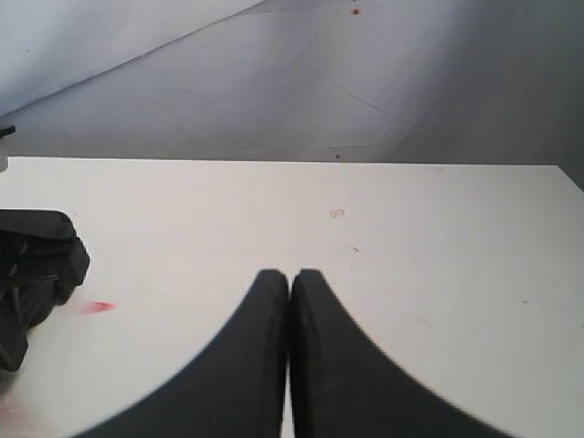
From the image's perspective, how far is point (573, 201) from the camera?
0.623 meters

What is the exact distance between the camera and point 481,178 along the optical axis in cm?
66.9

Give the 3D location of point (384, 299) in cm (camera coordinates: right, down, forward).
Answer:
(7.5, 6.5, 47.0)

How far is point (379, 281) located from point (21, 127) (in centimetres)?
75.2

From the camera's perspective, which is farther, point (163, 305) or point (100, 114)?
point (100, 114)

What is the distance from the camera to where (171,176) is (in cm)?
66.4

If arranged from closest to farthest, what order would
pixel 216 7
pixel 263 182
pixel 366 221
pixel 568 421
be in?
pixel 568 421 < pixel 366 221 < pixel 263 182 < pixel 216 7

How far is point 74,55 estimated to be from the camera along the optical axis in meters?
0.900

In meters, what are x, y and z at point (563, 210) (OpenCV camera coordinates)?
(0.285, -0.009, 0.604)

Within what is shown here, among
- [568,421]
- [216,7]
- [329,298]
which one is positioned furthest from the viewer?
[216,7]

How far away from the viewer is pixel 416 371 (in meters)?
0.402

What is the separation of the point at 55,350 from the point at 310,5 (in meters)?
0.661

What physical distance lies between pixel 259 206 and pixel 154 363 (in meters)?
0.238

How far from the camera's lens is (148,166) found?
27.12 inches

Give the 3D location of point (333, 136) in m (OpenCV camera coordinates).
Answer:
(0.073, -0.144, 0.975)

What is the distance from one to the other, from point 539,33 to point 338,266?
0.621 m

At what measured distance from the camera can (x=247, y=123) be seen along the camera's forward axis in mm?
963

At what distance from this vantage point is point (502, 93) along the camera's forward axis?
3.089 feet

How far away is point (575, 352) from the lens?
0.421 m

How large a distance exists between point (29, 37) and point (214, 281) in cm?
63.0

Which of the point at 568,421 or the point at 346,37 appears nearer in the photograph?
the point at 568,421

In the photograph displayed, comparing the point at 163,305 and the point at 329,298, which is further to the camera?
the point at 163,305
